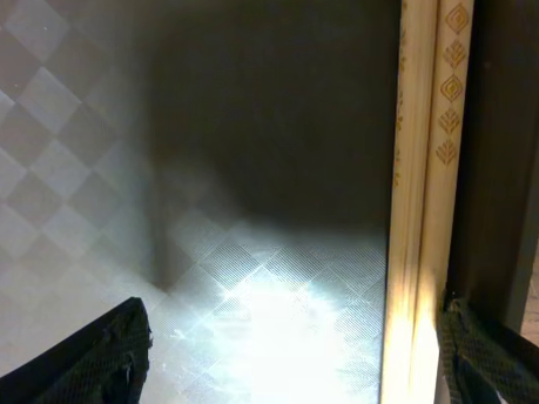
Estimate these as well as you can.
Tell me whether the hand should shift up or down, as the wrist camera sees it, to point at the chopsticks at pixel (424, 157). In the picture, up.
Is the chopsticks at pixel (424, 157) sitting left or right of the fingertips? Right, I think.
Depth of the chopsticks at pixel (424, 157) from the viewer? No need to be exact. Roughly 9 centimeters.
